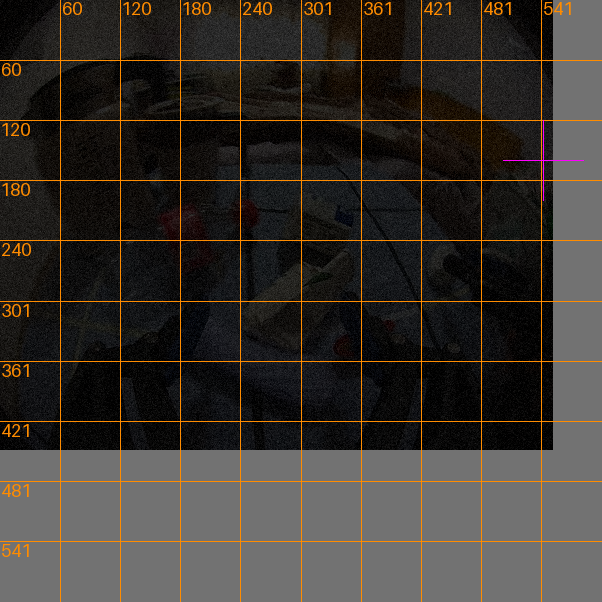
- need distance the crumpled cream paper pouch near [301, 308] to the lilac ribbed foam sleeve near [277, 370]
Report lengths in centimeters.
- Approximately 4.2cm.
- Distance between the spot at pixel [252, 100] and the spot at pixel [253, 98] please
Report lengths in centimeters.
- About 27.4cm, straight-line.
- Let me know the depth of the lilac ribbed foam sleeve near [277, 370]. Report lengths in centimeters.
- Roughly 10.6cm.
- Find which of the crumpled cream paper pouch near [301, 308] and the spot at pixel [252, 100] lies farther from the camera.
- The spot at pixel [252, 100].
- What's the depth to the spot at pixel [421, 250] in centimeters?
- It's about 21.9cm away.
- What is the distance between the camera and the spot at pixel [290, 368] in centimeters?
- It's roughly 10.8cm from the lens.
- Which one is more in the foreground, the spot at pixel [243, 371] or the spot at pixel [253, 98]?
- The spot at pixel [243, 371] is closer.
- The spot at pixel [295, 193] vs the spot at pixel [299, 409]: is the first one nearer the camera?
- no
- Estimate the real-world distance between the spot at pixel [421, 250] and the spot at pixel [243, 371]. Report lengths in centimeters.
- My estimate is 24.1cm.
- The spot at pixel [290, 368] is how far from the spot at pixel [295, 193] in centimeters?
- That's roughly 22.7cm.
